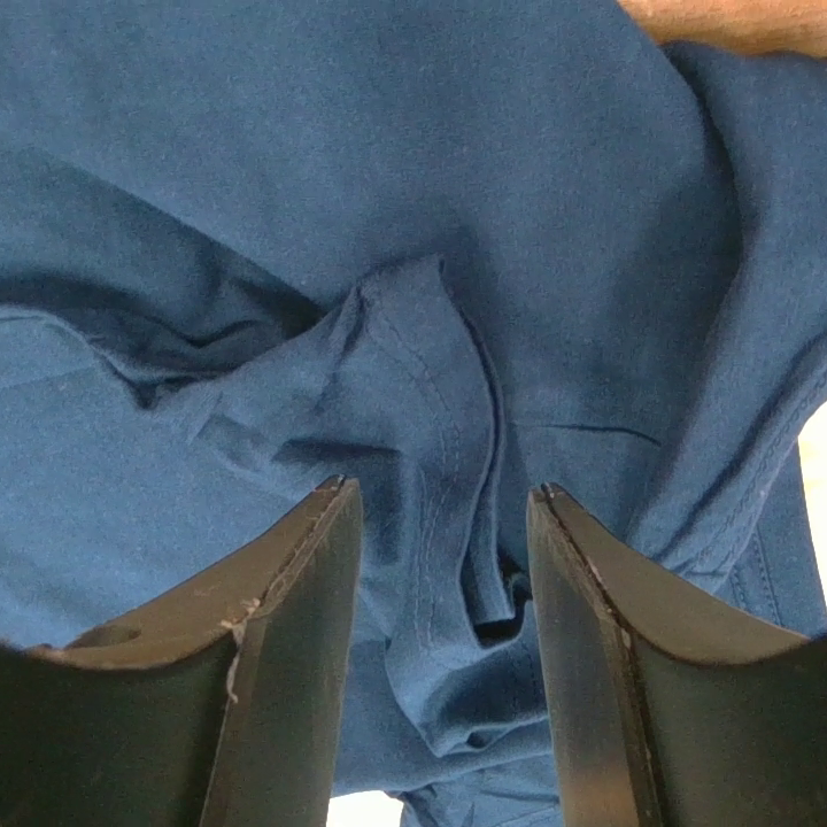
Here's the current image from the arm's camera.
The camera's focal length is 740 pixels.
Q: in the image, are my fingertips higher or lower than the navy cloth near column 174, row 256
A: Lower
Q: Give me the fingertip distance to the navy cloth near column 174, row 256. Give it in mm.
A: About 93 mm
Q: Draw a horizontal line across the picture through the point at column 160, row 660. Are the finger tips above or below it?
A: Above
